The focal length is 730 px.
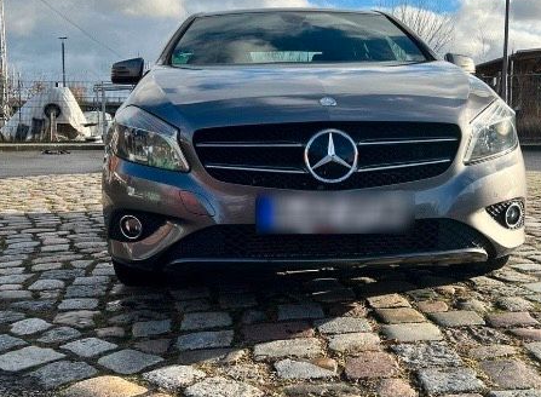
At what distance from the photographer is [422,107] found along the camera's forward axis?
324 centimetres

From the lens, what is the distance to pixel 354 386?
8.23 ft

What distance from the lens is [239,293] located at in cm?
378

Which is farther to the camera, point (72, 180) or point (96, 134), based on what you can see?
point (96, 134)

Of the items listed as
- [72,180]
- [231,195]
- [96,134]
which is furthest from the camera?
[96,134]

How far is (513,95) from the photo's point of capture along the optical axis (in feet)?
69.2

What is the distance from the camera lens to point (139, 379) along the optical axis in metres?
2.63

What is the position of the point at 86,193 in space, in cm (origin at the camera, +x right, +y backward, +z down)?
(-216, -874, -6)

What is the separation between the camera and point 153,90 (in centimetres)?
362

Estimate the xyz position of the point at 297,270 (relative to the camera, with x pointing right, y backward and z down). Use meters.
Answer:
(0.11, -3.07, 0.30)

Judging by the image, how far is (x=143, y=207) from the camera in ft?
10.4

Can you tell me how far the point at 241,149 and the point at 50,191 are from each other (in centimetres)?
640

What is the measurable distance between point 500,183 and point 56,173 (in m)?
9.60

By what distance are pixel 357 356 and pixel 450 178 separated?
0.88 m

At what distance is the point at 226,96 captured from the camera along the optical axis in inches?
131

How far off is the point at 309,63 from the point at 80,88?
2014cm

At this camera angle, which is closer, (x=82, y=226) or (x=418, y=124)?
(x=418, y=124)

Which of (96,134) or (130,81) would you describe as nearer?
(130,81)

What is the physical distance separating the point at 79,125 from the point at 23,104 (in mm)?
1861

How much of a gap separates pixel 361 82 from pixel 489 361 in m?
1.45

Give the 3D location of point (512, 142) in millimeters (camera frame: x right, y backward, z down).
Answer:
(1167, -3493, -272)

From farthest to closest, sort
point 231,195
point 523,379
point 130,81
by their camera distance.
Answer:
point 130,81
point 231,195
point 523,379

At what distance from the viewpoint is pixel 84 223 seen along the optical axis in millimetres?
6318
